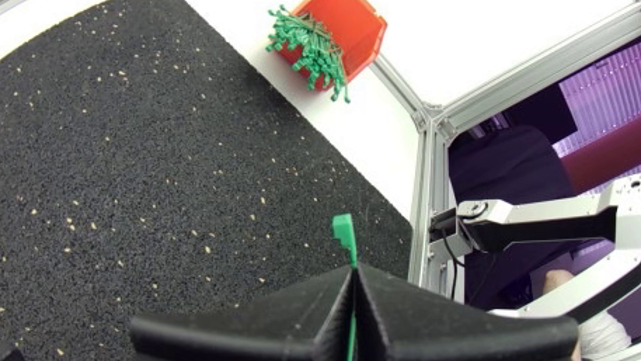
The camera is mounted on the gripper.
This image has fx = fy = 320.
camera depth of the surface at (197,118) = 332mm
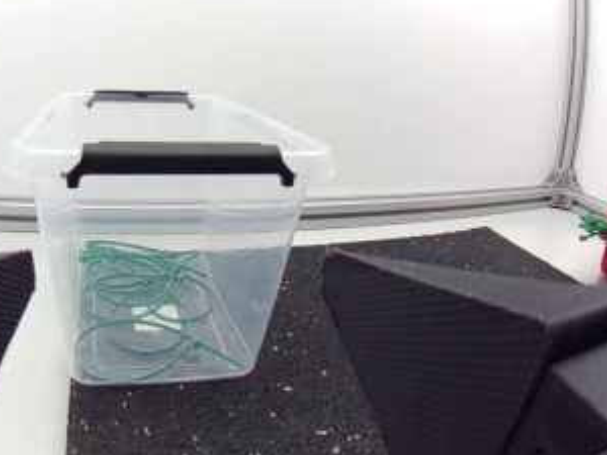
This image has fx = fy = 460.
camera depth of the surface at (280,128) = 336mm
